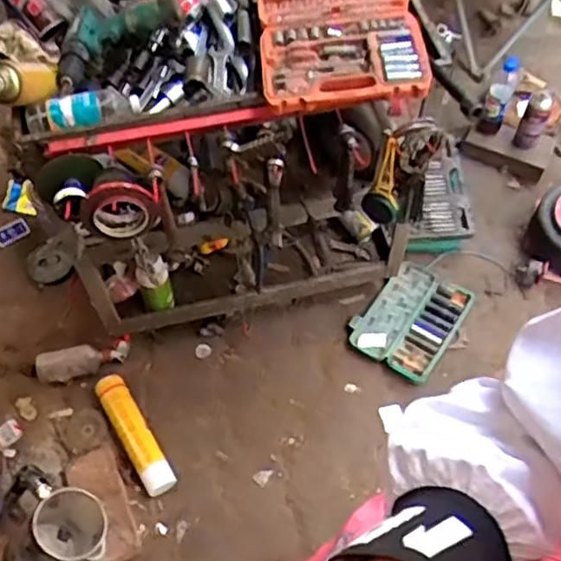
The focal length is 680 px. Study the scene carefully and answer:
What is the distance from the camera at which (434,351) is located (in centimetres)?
160.8

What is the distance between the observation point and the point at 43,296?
168.9 centimetres

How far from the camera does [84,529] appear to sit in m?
1.377

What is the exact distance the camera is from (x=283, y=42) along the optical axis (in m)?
1.037

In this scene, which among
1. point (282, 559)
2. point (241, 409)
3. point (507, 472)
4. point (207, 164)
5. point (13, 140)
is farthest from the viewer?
point (241, 409)

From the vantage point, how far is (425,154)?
110.3cm

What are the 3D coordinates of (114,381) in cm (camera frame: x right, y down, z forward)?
(-37.6, 22.9, 153.8)

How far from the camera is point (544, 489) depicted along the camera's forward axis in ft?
1.080

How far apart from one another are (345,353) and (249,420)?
27.0 cm

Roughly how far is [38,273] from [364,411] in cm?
86.6

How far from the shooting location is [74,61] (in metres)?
1.039

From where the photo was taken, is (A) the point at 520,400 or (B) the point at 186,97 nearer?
(A) the point at 520,400

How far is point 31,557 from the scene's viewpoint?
1235 millimetres

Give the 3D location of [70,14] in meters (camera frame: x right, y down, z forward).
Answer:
(-0.340, -0.431, 1.101)

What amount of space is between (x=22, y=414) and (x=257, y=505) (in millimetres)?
571

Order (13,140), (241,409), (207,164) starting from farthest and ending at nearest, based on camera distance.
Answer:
(241,409), (207,164), (13,140)

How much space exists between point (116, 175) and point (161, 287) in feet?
1.809

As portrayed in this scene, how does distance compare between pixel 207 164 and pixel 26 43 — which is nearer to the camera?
pixel 26 43

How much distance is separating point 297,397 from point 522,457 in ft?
4.094

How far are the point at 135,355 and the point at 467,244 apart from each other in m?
0.857

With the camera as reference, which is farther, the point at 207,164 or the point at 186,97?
the point at 207,164

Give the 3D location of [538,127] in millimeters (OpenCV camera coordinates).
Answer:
(654, -388, 1753)

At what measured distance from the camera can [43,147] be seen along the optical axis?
1.006 m
